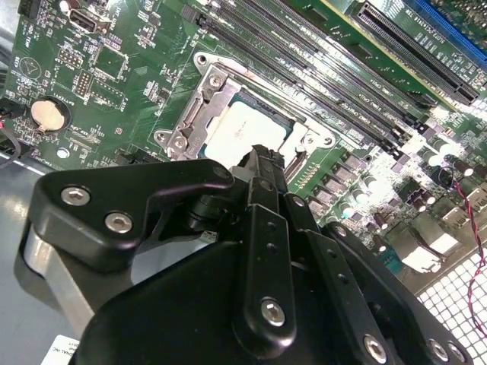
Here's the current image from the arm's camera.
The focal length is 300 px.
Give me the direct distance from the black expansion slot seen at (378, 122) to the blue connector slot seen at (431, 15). 6.1 centimetres.
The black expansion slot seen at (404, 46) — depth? 16.4 centimetres.
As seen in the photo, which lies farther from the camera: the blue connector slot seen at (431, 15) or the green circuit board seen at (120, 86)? The green circuit board.
